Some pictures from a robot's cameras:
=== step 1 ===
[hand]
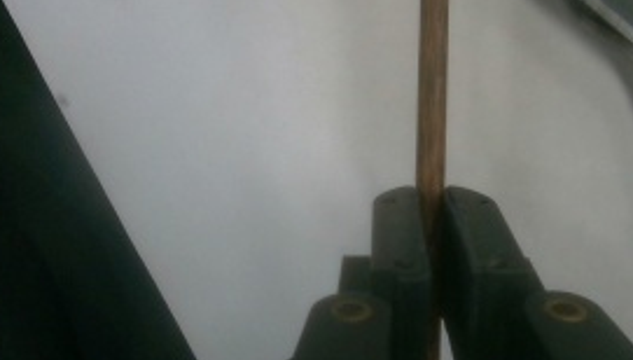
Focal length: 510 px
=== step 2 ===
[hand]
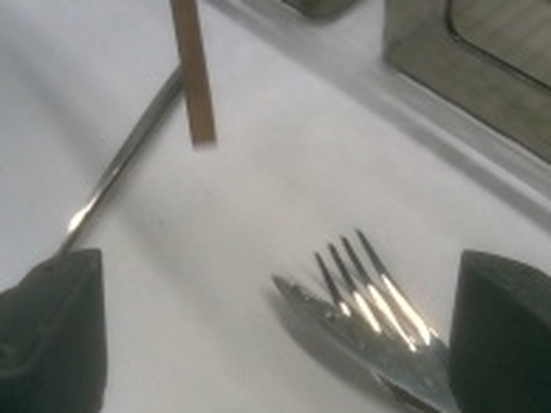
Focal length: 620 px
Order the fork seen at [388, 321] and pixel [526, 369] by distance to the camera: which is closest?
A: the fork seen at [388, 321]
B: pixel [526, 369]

B

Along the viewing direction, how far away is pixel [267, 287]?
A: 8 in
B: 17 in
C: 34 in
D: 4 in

A

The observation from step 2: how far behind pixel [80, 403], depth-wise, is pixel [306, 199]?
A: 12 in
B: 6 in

B

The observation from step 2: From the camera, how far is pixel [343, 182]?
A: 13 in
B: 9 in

B

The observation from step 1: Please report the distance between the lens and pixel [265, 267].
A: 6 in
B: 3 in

A

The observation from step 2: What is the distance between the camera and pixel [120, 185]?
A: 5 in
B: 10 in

B

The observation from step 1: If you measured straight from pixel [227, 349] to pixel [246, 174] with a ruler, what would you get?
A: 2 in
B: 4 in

A

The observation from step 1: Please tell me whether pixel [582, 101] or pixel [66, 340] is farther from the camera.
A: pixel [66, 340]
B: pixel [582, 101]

A

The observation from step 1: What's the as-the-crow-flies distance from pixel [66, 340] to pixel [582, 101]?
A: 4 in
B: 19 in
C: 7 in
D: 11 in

C

